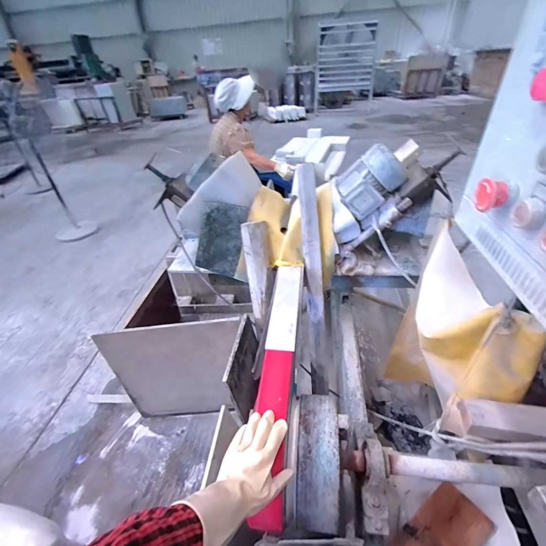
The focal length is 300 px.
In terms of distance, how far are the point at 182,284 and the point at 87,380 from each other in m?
0.668

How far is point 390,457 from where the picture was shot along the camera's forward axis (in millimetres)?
657

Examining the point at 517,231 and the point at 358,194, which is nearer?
the point at 517,231

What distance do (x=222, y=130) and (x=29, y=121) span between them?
3.365 ft

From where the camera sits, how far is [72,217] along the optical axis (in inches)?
92.80

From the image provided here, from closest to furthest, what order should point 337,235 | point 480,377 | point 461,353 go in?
point 480,377 → point 461,353 → point 337,235

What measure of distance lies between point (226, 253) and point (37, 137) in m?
1.572

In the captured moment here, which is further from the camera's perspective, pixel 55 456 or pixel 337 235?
pixel 55 456

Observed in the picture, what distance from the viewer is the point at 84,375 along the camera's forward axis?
4.824 ft

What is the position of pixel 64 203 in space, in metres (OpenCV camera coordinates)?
(-1.600, -0.538, 2.298)

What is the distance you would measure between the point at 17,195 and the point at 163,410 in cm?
190.7

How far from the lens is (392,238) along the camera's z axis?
1.167 m

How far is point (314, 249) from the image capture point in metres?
1.011

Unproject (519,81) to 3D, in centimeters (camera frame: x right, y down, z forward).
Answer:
(27.2, -21.0, 33.4)

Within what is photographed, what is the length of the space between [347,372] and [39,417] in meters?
1.356

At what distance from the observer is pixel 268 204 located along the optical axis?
1019 mm

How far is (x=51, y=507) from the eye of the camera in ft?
3.545

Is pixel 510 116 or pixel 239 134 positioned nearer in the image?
pixel 510 116

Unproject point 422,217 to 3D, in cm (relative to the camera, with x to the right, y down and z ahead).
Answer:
(58.1, -21.7, 116.7)

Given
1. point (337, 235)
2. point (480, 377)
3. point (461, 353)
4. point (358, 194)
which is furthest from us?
point (337, 235)

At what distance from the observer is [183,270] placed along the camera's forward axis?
114.4cm

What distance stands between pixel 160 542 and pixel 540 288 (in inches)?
18.78

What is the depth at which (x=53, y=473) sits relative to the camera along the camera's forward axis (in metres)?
1.156
